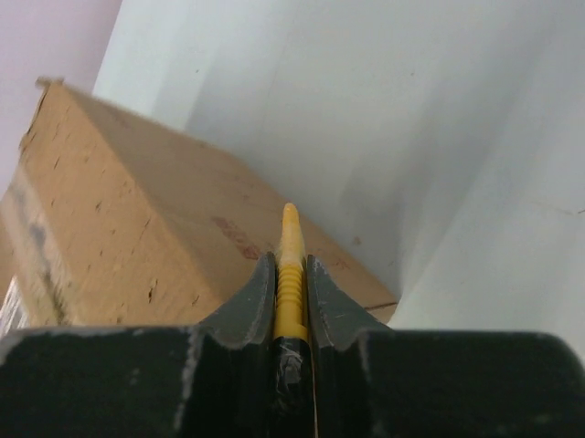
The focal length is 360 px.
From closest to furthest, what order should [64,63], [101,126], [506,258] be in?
[101,126] → [506,258] → [64,63]

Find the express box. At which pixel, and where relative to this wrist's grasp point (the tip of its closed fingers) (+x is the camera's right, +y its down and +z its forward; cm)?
(129, 229), offset (-8.6, -1.3, 3.5)

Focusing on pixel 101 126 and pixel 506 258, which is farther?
pixel 506 258

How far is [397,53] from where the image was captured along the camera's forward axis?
12.35 inches

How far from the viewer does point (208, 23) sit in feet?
1.55

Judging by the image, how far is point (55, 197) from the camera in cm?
23.4

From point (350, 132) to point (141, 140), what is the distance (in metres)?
0.18

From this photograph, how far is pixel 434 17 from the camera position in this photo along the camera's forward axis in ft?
0.98

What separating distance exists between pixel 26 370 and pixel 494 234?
0.913 ft

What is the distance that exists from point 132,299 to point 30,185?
15.5 cm

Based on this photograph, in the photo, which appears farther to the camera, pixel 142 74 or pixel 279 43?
pixel 142 74

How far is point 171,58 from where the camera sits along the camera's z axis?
20.19 inches

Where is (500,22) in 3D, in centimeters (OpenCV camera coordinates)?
(15.5, -15.1, 26.8)

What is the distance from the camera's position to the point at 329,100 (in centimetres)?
34.8

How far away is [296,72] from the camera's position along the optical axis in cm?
37.6

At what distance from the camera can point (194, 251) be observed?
16.1 cm

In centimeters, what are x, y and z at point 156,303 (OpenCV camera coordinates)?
(-6.4, 3.8, 16.3)

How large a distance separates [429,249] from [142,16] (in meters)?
0.59
